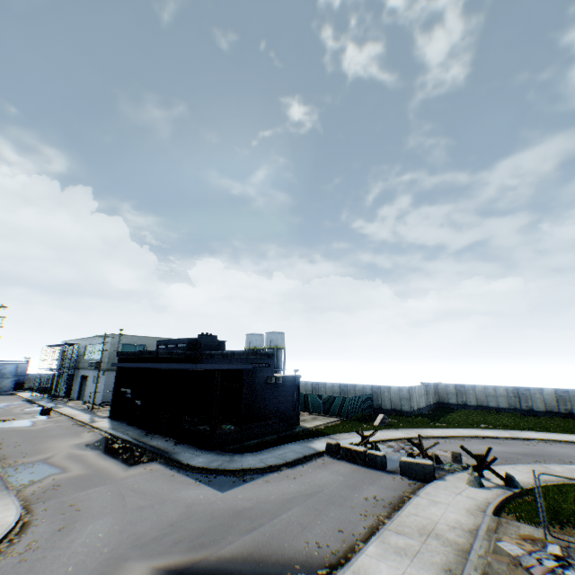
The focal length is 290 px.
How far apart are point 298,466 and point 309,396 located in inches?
760

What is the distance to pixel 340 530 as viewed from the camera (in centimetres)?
1105

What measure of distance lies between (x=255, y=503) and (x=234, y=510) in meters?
1.07

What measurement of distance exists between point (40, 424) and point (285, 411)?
24.9m

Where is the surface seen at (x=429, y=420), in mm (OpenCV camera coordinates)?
(15695, 14705, 31688)

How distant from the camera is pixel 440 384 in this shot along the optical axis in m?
44.1

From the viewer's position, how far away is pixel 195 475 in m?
16.3

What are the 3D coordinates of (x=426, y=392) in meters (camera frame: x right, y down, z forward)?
(19.63, 14.80, 40.66)

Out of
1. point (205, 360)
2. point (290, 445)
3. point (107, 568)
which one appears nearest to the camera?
point (107, 568)

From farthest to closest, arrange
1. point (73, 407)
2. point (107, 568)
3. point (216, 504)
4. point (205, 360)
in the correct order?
point (73, 407), point (205, 360), point (216, 504), point (107, 568)

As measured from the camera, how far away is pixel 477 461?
1578 cm

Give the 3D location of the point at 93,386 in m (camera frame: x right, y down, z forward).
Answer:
(-28.79, 14.76, 42.75)

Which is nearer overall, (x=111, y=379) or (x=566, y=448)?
(x=566, y=448)

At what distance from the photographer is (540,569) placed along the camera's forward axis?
28.8 feet

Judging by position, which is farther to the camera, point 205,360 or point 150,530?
point 205,360

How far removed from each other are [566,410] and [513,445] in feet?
63.5

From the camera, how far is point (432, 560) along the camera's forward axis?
9125mm

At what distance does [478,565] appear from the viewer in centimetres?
891

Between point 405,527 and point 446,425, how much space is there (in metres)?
23.2

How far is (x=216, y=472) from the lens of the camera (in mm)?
16891

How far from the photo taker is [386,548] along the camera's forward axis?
381 inches

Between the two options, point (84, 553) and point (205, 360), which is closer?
point (84, 553)

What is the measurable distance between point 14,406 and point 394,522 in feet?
172
